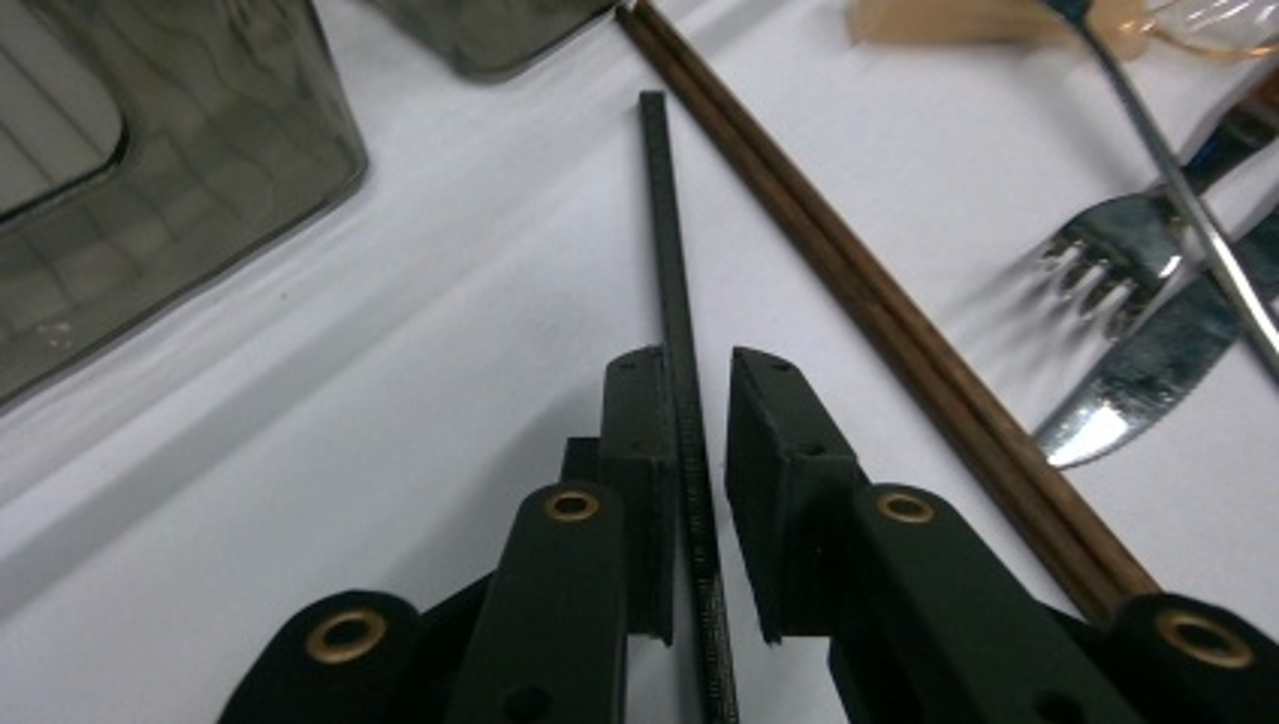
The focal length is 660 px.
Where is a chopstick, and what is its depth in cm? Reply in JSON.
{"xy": [1099, 574], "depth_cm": 11.3}
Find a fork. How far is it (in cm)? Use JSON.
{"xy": [1111, 248], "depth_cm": 14.7}
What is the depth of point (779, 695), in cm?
10.5
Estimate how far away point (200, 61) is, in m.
0.097
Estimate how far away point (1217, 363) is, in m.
0.138
